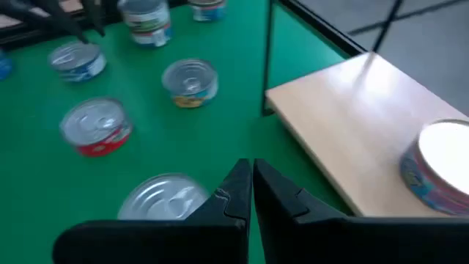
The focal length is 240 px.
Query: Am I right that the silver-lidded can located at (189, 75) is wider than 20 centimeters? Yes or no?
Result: no
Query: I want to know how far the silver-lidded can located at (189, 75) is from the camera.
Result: about 377 millimeters
